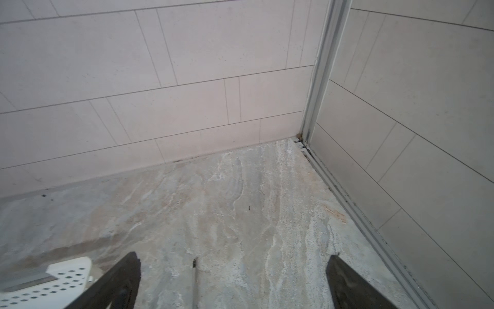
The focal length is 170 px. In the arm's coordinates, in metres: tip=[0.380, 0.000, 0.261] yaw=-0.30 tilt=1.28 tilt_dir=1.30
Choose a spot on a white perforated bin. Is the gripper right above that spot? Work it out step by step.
White perforated bin: pixel (54, 294)
Going straight down, the gripper lands: below the image
Gap right in the image ≈ -0.295 m
Gap up in the image ≈ 0.029 m
Image right, in the arm's axes = (cos(yaw), sin(yaw)) = (cos(-0.30), sin(-0.30)) = (0.955, -0.296)
Image up, in the arm's axes = (-sin(yaw), cos(yaw)) = (0.296, 0.955)
Move = gap right * image right + gap up * image up = -0.295 * (0.955, -0.296) + 0.029 * (0.296, 0.955) = (-0.273, 0.115) m
New position = tip + move = (0.380, 0.000) + (-0.273, 0.115) = (0.107, 0.115) m
Distance to move = sqrt((-0.273)^2 + 0.115^2) = 0.296 m
Lined up (within 0.02 m)? 0.296 >= 0.02, so no
